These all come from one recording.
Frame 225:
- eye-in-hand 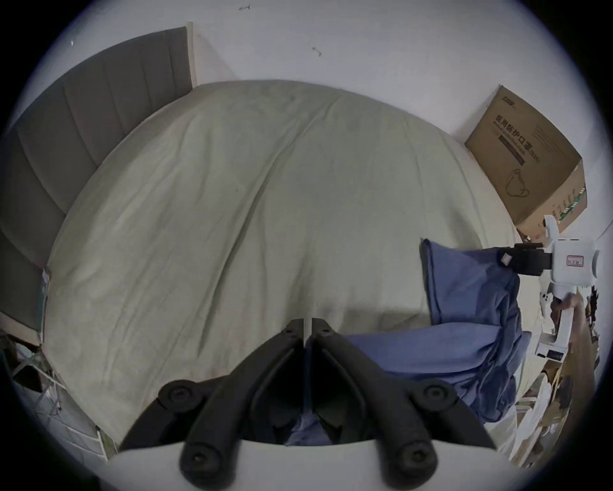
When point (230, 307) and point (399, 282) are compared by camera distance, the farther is point (399, 282).
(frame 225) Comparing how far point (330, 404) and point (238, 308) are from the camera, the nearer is point (330, 404).
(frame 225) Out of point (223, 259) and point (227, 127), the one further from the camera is point (227, 127).
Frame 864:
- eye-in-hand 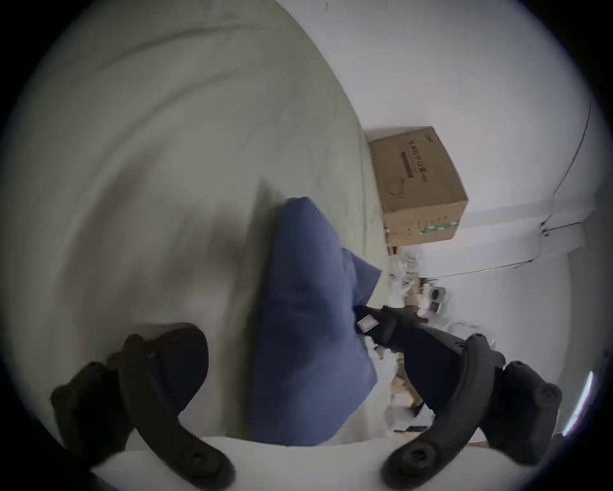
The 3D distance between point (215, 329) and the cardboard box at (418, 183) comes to forty-two inches.
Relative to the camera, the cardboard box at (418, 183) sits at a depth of thirty-three inches.
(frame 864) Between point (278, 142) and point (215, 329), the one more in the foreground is point (215, 329).
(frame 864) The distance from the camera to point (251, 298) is four inches.
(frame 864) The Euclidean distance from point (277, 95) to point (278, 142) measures three inches.
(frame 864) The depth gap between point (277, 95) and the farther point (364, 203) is twelve inches.
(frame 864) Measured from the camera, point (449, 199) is twenty-eight inches away.
